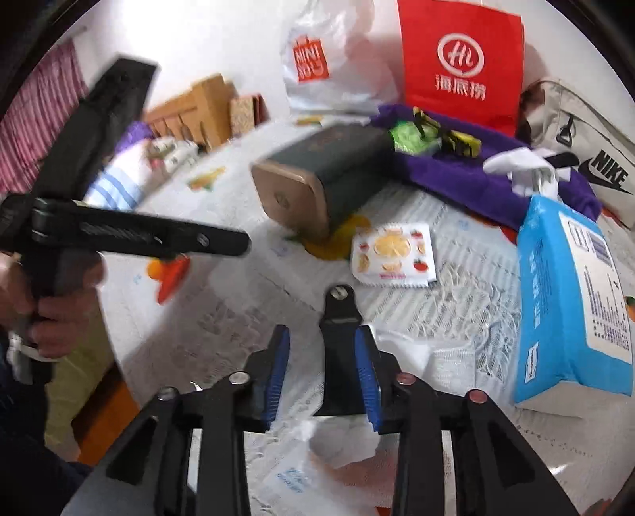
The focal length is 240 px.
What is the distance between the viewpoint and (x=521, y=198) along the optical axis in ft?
0.537

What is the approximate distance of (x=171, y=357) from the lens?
0.150 m

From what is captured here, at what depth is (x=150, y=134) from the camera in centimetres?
117.1

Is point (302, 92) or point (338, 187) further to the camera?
point (302, 92)

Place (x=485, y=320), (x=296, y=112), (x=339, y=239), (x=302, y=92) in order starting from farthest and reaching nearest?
(x=296, y=112) → (x=302, y=92) → (x=339, y=239) → (x=485, y=320)

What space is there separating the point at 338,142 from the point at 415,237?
106 mm

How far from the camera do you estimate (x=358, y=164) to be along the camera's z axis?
0.620ft

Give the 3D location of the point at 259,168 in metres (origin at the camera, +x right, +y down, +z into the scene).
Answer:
(-0.054, -0.086, 0.191)

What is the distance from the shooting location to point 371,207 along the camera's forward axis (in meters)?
0.231

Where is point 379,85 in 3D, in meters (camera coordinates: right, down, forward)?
(0.110, -0.358, 0.367)

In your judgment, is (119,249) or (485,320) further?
(485,320)

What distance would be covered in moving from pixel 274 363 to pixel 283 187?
14.3 cm

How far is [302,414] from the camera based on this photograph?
4.79 inches

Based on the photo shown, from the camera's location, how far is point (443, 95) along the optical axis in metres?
0.326

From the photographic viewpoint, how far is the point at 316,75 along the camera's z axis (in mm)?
364

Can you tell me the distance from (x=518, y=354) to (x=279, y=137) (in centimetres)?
44.5

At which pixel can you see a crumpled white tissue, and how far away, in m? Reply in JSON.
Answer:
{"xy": [437, 357], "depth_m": 0.133}

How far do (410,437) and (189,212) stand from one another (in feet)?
1.029
